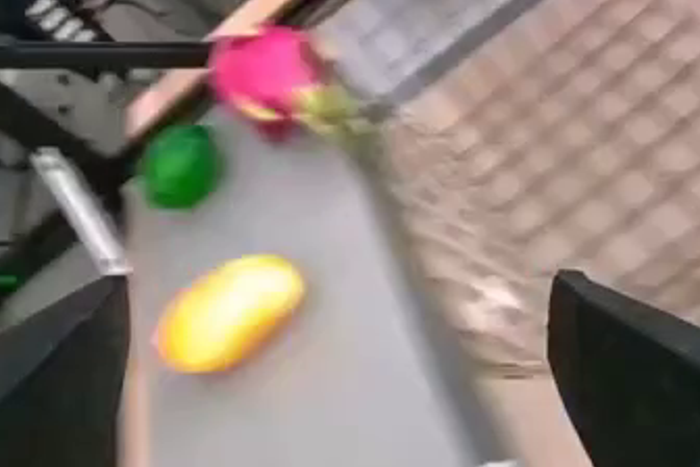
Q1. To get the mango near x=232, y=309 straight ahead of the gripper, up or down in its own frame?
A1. down

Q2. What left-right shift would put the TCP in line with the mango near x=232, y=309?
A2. left by 0.046 meters

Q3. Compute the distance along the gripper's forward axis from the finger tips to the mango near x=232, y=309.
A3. 0.308 meters

